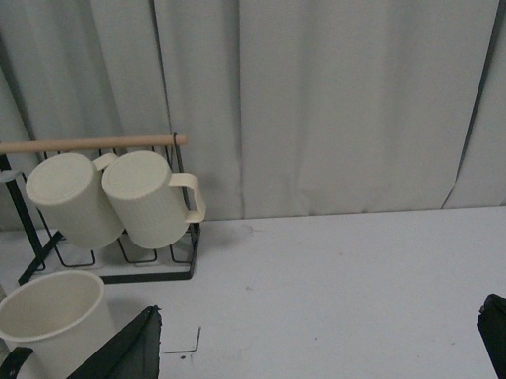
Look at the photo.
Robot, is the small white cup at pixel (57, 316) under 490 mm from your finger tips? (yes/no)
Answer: yes
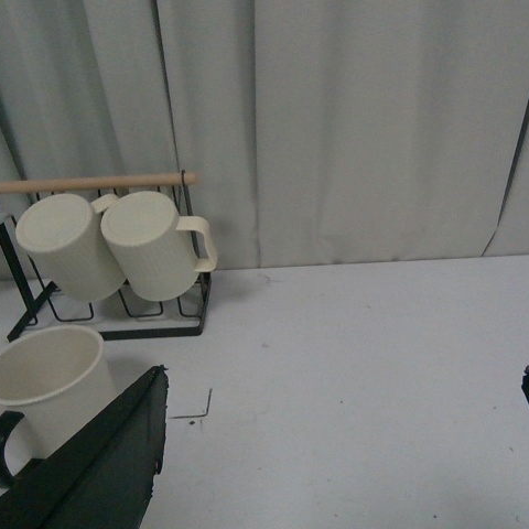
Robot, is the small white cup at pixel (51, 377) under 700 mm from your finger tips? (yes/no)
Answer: yes
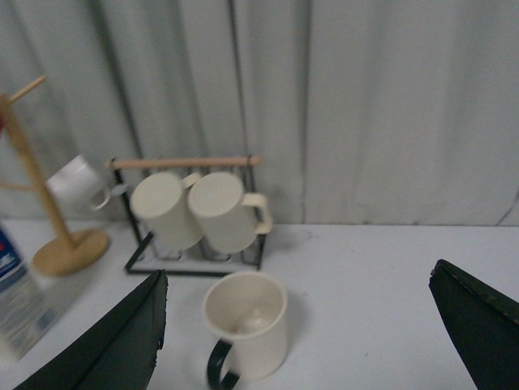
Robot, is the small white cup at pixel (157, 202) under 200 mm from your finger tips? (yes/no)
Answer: no
